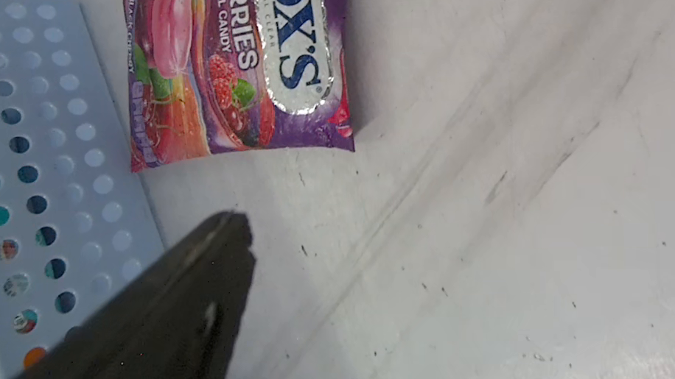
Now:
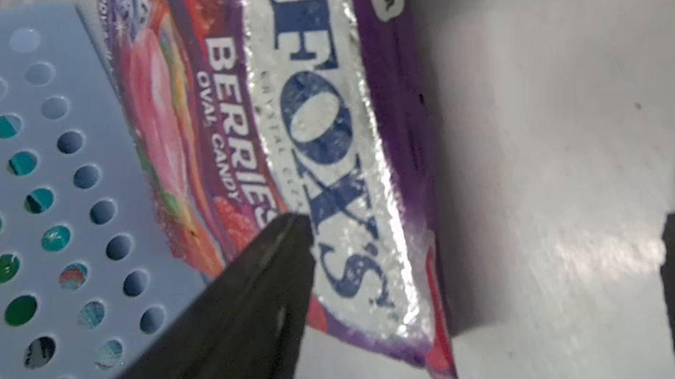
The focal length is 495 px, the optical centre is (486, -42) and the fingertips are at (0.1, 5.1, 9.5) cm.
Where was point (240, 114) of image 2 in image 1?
out of view
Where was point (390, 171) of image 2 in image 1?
[326, 3]
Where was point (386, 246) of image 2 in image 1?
[320, 46]
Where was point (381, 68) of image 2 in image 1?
out of view
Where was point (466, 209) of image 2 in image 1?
[360, 46]
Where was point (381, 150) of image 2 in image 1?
out of view
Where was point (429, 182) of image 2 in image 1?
[344, 21]
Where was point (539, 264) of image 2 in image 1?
[397, 67]
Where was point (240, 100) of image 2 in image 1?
out of view
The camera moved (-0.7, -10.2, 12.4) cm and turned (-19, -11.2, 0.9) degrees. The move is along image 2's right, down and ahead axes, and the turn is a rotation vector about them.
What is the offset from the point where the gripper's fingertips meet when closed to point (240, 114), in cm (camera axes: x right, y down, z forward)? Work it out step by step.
Match in image 1: out of view, so can't triangulate
Estimated depth ≈ 12.8 cm
Right of the camera ≈ -6.3 cm
Down from the camera ≈ 3.8 cm
From the fingertips = (right, down, depth) − fingertips = (-6.3, 3.8, 12.8) − (0.1, 5.1, 9.5) = (-6.4, -1.3, 3.3) cm
If I closed now, would that point be between the fingertips? no
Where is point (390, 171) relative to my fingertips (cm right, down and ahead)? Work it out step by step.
Match in image 1: (326, 3)
Lens distortion: small
With the camera's turn undone = (326, 3) rotated by (19, 11.2, -0.9) degrees = (425, -161)
Disparity in y = -161 − 171 = -332 px
Pixels from centre = -161 − (-42) = -119 px
Depth = (focal length × move down − pixels from centre × move ahead) ÷ disparity = (495 × (-10.2) − (-119) × 12.4) ÷ (-332) = (-5049 − (-1475.6)) ÷ (-332) = -3573.4 ÷ (-332) = 10.8 cm
Right of the camera ≈ -2.1 cm
Down from the camera ≈ 4.3 cm
From the fingertips = (right, down, depth) − fingertips = (-2.1, 4.3, 10.8) − (0.1, 5.1, 9.5) = (-2.2, -0.8, 1.3) cm
If I closed now, would that point be between the fingertips? maybe
